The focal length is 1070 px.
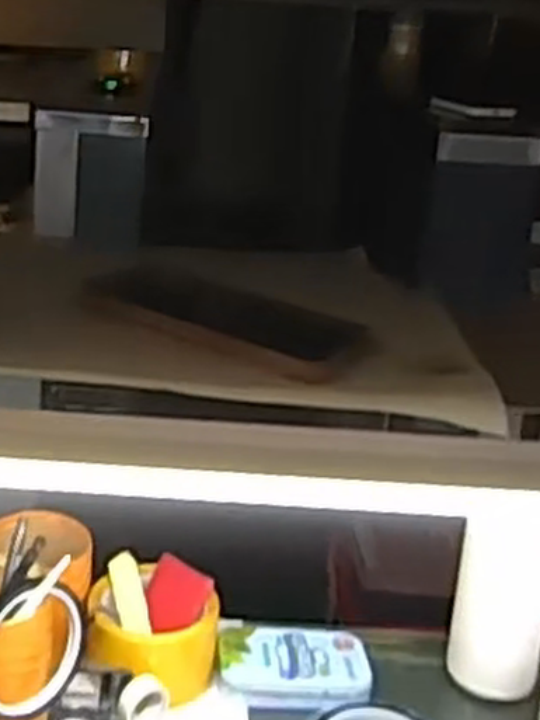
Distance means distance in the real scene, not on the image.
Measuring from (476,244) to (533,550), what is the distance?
984 mm

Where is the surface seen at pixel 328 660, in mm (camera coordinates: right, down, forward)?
(42, 224, 842)

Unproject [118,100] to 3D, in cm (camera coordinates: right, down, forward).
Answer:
(-25.8, -44.3, 178.3)

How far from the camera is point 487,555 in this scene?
840 millimetres

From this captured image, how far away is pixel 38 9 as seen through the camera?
7.805ft

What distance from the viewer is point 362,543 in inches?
61.30

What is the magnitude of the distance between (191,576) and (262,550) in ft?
3.19

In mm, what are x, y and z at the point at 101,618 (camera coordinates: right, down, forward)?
(-124, 187, 795)

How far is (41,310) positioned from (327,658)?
0.40 m

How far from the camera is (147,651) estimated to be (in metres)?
0.79

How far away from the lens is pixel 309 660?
83.9cm

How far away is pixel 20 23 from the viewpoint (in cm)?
240.5

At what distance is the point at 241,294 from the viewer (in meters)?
0.63

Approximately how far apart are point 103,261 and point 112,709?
0.32 meters

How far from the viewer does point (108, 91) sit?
68.80 inches

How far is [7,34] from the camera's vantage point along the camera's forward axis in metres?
2.44

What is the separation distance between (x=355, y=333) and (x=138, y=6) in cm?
195.6
